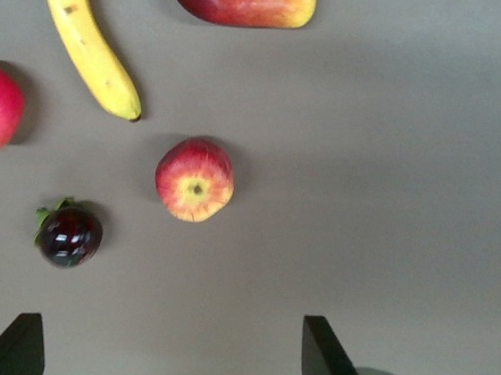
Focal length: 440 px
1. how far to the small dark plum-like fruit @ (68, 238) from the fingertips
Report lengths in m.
0.273 m
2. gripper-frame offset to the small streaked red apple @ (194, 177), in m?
Right 0.005 m, then up 0.039 m, then forward 0.213 m
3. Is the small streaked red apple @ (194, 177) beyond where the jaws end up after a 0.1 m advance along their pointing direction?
Yes
